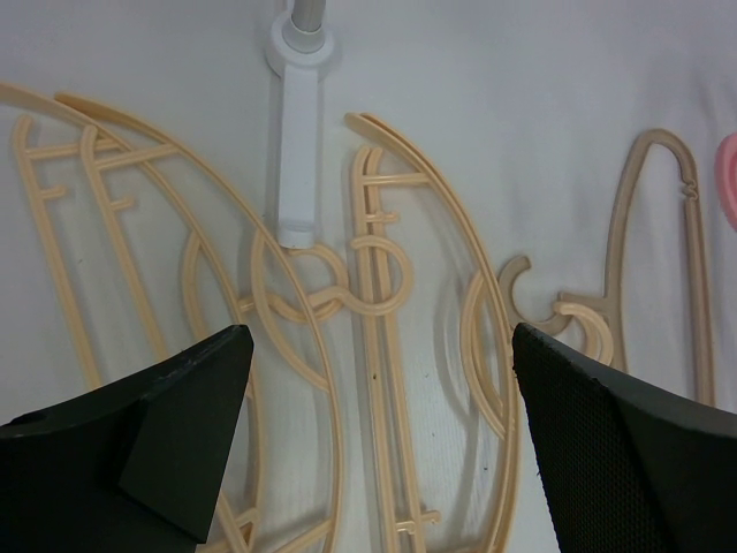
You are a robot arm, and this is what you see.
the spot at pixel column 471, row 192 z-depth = 16 in.
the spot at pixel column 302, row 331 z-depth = 14 in.
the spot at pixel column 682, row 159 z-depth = 19 in.
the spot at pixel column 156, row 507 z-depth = 4 in.
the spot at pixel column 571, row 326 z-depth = 16 in.
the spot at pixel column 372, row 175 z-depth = 15 in.
